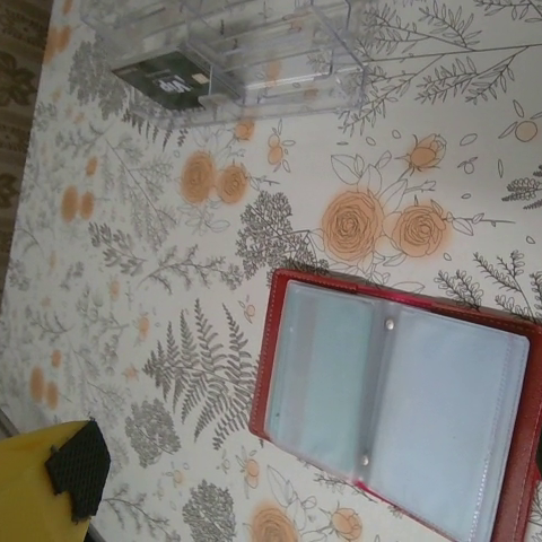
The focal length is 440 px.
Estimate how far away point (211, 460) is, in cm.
30.3
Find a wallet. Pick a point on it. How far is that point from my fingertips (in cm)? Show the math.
Where the fingertips would meet: at (324, 438), depth ≈ 9.3 cm
Wallet: at (417, 398), depth ≈ 20.9 cm
Forward = object depth - fingertip depth = 20.9 - 9.3 = 11.6 cm
Right of the fingertips ≈ 4.6 cm
Down from the fingertips ≈ 2.5 cm
Straight-line distance = √(forward² + right² + down²) = √(11.6² + 4.6² + 2.5²) = 12.7 cm
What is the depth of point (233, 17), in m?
0.32
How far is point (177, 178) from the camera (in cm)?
34.9
